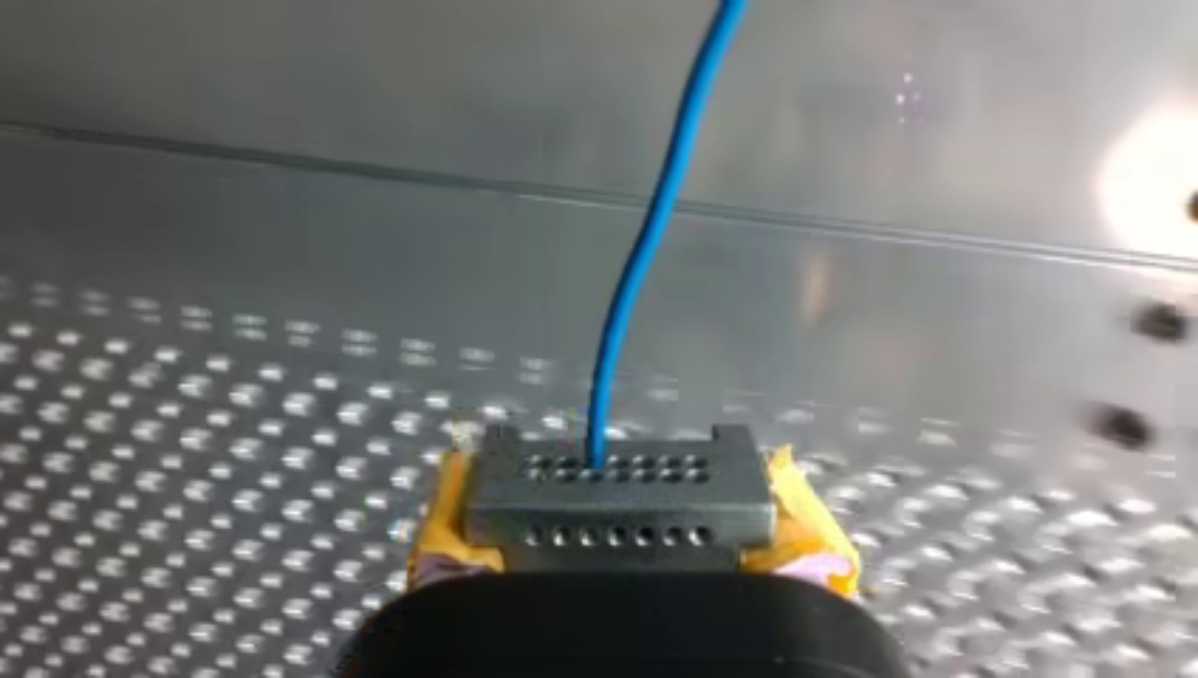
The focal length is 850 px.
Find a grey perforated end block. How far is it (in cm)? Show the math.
Position in the image: (668, 512)
Edges: (467, 498), (769, 498)
Size in pixels = 769 − 467 = 302 px
Actual size ≈ 4.0 cm
Distance from the camera = focal length × actual size ÷ size in pixels = 850 × 4.0 ÷ 302 = 11.3 cm
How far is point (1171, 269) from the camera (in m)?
0.215
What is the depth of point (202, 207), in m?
0.275
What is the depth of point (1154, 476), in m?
0.231
